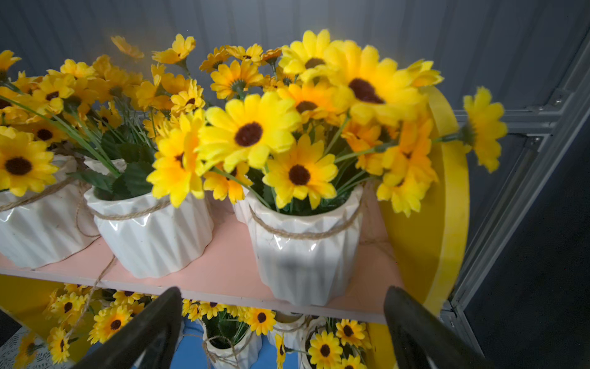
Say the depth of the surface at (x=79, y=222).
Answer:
Roughly 0.216 m from the viewpoint.
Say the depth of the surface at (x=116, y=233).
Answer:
Roughly 0.163 m from the viewpoint.
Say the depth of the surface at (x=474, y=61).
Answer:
Roughly 0.355 m from the viewpoint.
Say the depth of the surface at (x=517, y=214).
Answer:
Roughly 0.465 m from the viewpoint.
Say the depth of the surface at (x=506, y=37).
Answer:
Roughly 0.334 m from the viewpoint.
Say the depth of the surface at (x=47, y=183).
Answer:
Roughly 0.135 m from the viewpoint.
